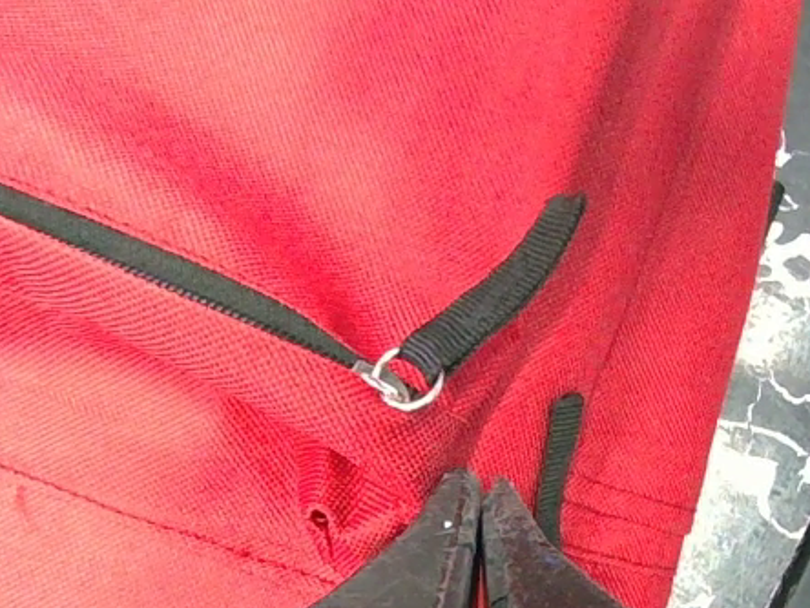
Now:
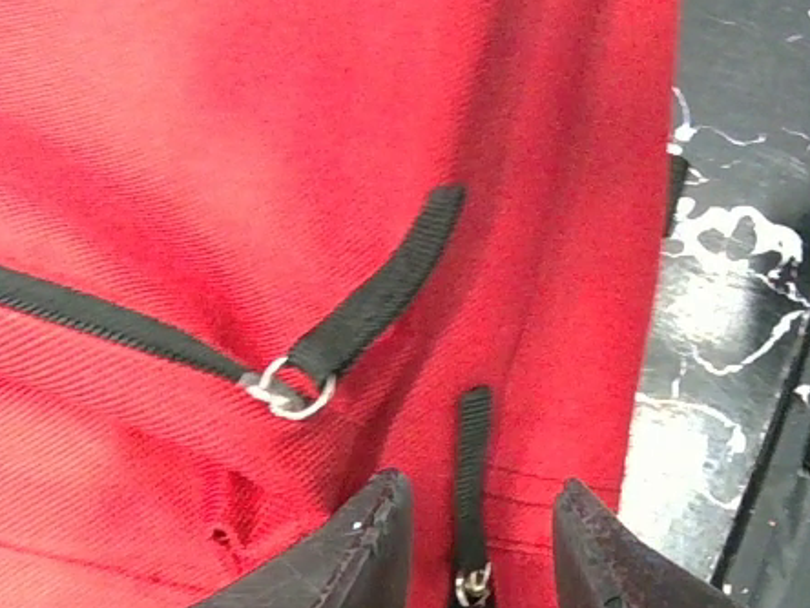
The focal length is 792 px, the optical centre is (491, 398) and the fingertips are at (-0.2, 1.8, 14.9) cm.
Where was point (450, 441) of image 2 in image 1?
[539, 445]
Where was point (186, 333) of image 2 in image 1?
[304, 317]
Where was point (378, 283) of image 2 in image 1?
[493, 285]
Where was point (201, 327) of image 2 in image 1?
[316, 312]
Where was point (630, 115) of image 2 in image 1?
[740, 136]
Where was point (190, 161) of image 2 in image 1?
[312, 150]
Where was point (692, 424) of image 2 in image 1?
[763, 450]
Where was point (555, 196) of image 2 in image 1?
[660, 211]
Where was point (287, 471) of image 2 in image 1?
[392, 461]
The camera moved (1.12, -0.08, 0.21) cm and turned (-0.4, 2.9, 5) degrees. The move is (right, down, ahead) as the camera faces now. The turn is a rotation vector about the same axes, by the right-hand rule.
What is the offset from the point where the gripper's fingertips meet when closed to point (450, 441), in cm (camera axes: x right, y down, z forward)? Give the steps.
In image 1: (539, 445)
Lens distortion: small
Corrected for the turn = (539, 445) rotated by (0.4, -2.9, -5) degrees = (503, 437)
Parallax in x = 503 - 450 = 53 px
Pixels from centre = 503 - 491 = 12 px
Depth = (focal length * move right - pixels from centre * move ahead) / parallax = (792 * 1.12 - 12 * 0.21) / 53 = (887.04 - 2.52) / 53 = 884.52 / 53 = 16.7 cm
Right of the camera = (x - centre x) * depth / focal length = (450 - 491) * 16.7 / 792 = -0.9 cm
Down from the camera = (y - centre y) * depth / focal length = (441 - 398) * 16.7 / 792 = 0.9 cm
Offset = (right, down, depth) - fingertips = (-0.9, 0.9, 16.7) - (-0.2, 1.8, 14.9) = (-0.7, -0.9, 1.8) cm
Is that point where the fingertips would close? no
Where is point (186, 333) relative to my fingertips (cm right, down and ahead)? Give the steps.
In image 1: (304, 317)
Lens distortion: small
Corrected for the turn = (304, 317) rotated by (0.4, -2.9, -5) degrees = (254, 329)
Parallax in x = 254 - 186 = 68 px
Pixels from centre = 254 - 491 = -237 px
Depth = (focal length * move right - pixels from centre * move ahead) / parallax = (792 * 1.12 - (-237) * 0.21) / 68 = (887.04 - (-49.77)) / 68 = 936.81 / 68 = 13.8 cm
Right of the camera = (x - centre x) * depth / focal length = (186 - 491) * 13.8 / 792 = -5.3 cm
Down from the camera = (y - centre y) * depth / focal length = (333 - 398) * 13.8 / 792 = -1.1 cm
Offset = (right, down, depth) - fingertips = (-5.3, -1.1, 13.8) - (-0.2, 1.8, 14.9) = (-5.1, -2.9, -1.1) cm
Is that point where the fingertips would close? no
